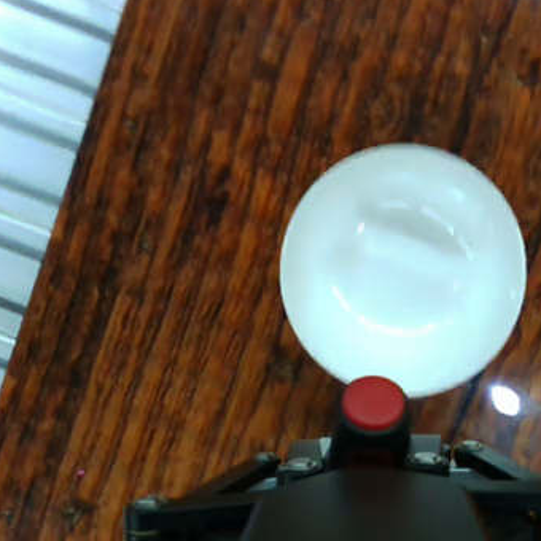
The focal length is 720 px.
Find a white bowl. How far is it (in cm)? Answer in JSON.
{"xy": [404, 261], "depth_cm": 51.3}
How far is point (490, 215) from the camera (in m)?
0.468
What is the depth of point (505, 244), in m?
0.466
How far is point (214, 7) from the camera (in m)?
0.516
